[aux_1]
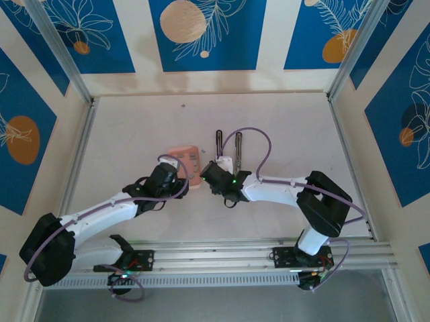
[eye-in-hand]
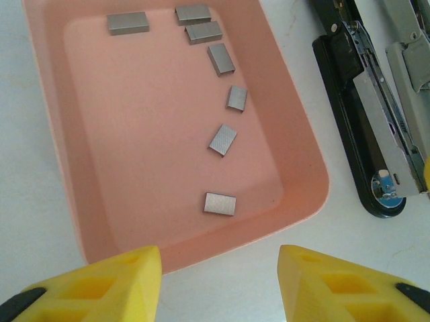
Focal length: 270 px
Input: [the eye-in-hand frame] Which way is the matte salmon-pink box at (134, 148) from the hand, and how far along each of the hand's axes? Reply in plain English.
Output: The gripper-frame move from the fingertips to the matte salmon-pink box at (134, 148) is 5.4 cm left, 0.6 cm up and 8.6 cm forward.
